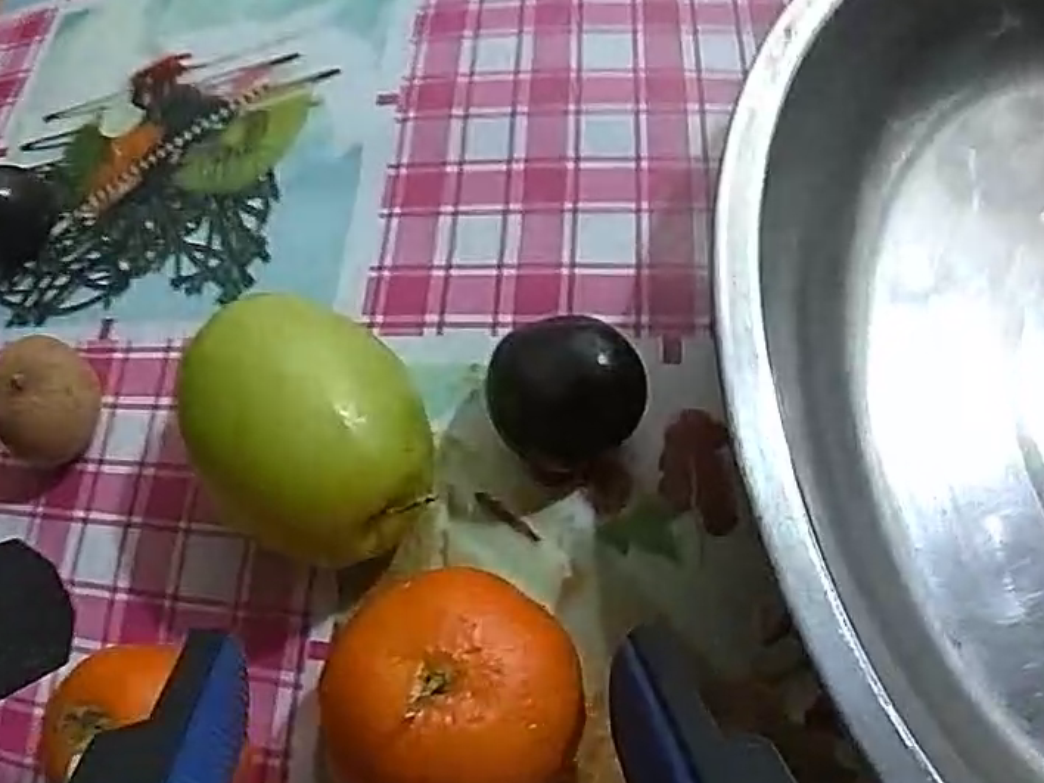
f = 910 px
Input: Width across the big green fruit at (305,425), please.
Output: 4.7 centimeters
